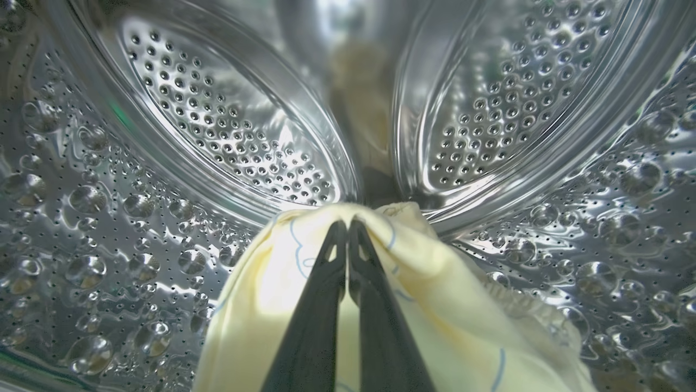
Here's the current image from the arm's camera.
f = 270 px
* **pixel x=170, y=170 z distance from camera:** 255 mm
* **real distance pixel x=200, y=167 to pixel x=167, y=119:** 53 mm
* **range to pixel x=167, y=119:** 248 mm
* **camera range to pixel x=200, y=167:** 267 mm
